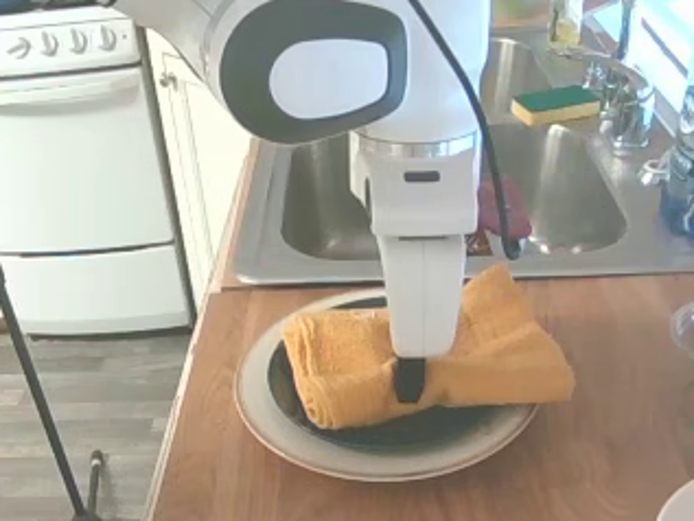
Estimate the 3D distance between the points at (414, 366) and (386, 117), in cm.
21.4
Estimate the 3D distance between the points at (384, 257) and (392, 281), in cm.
1.6
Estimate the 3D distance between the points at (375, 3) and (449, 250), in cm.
15.0
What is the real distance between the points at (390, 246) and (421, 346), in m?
0.067
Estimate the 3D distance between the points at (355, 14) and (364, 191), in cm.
11.9
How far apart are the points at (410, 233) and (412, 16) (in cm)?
12.5
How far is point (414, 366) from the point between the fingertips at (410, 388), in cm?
3.2
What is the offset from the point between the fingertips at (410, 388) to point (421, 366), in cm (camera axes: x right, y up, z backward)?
0.4, 2.0, 2.5
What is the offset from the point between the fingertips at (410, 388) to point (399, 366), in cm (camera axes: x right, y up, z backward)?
-1.2, 2.0, 2.3
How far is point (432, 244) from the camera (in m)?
0.519
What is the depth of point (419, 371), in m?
0.649
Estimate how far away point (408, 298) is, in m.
0.522
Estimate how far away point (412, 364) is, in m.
0.645
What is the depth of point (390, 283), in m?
0.520
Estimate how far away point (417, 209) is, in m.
0.510
